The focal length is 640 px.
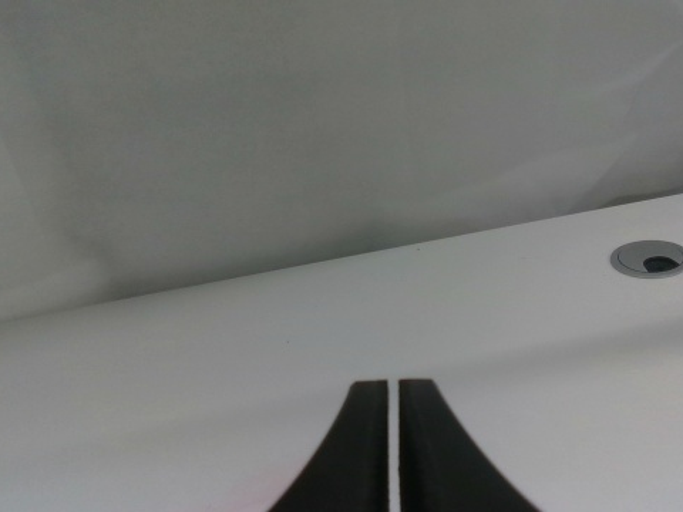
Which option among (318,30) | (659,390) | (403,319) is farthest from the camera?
(318,30)

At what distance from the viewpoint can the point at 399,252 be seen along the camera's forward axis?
0.59m

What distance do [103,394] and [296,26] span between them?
12.60 inches

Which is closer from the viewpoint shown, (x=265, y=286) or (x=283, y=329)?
(x=283, y=329)

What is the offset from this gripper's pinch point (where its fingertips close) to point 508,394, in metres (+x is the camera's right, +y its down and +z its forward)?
(0.090, 0.052, 0.269)

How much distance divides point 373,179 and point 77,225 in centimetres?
26.8

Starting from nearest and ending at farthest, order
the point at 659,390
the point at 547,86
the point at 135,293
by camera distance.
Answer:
1. the point at 659,390
2. the point at 547,86
3. the point at 135,293

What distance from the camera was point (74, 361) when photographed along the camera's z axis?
1.725 ft

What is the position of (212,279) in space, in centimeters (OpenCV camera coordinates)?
(-12.4, 2.3, 62.2)

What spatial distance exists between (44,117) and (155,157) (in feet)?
0.30

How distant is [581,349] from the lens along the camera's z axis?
1.350ft

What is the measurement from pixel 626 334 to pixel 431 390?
354mm

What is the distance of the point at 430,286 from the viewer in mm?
520

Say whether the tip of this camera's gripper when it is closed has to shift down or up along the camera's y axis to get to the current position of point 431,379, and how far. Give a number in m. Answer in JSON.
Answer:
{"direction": "down", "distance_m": 0.047}

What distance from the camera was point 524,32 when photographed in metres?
0.54

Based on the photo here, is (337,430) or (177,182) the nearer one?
(337,430)

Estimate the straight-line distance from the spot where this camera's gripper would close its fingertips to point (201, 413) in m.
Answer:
0.34

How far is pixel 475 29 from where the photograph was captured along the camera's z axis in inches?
20.92

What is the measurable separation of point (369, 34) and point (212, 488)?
363 millimetres

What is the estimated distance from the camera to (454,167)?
58.7 centimetres

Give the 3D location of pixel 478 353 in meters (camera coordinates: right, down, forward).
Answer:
(0.092, 0.066, 0.430)

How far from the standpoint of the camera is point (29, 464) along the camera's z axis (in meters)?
0.42

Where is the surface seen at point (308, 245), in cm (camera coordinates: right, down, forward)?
(-3.2, -1.0, 61.3)

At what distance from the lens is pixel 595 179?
60.5cm

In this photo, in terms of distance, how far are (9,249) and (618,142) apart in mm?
563

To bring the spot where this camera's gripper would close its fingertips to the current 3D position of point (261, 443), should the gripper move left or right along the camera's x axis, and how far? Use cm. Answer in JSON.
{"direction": "left", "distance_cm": 6.1}

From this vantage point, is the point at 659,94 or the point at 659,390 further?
the point at 659,94
